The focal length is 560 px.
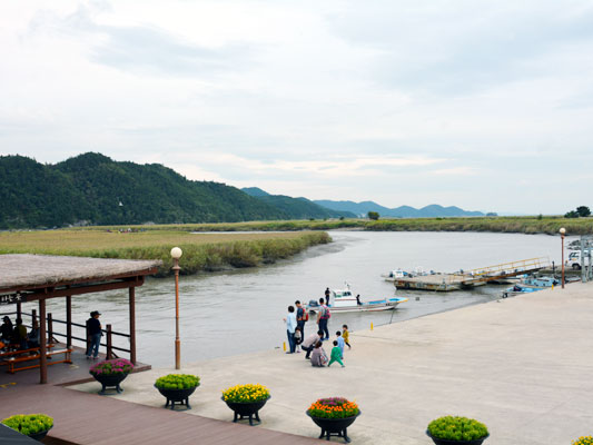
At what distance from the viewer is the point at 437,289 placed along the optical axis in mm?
51043

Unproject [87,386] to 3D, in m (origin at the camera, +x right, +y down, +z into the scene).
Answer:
(-5.64, 4.43, 15.15)

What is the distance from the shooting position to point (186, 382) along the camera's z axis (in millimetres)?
12890

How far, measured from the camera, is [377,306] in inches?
1569

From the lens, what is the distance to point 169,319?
113 feet

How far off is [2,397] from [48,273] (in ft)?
10.5

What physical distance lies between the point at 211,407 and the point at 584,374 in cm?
1094

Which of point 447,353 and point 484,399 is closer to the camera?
point 484,399

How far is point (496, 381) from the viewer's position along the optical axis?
52.5ft

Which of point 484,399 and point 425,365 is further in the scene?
point 425,365

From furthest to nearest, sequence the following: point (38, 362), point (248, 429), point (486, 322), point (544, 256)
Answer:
point (544, 256) > point (486, 322) > point (38, 362) > point (248, 429)

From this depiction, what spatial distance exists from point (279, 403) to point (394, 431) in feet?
10.6

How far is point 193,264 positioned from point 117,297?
15.4m

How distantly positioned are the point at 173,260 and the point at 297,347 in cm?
4130

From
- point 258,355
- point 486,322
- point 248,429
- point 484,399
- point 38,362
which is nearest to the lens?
point 248,429

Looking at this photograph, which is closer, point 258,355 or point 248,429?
point 248,429

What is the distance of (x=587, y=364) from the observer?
17948 millimetres

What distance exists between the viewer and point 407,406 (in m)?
13.5

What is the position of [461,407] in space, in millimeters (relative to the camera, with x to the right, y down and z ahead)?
(3881, 4370, 13363)

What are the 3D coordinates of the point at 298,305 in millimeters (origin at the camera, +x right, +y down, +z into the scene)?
(81, 3114, 21190)

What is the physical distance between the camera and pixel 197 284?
2037 inches

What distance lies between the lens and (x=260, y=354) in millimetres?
20391

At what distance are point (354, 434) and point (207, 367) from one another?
7.69 meters
